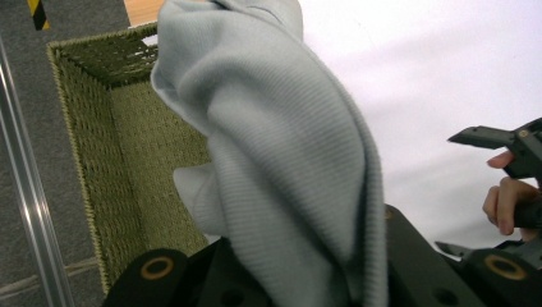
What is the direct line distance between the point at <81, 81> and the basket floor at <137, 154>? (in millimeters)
~117 mm.

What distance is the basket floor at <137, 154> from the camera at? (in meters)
~0.403 m.

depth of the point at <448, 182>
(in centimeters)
~42.8 cm.

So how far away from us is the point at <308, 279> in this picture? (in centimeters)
~6.5 cm.

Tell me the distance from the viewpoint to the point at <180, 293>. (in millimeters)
~62 mm.

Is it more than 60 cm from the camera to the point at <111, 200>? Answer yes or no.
No.

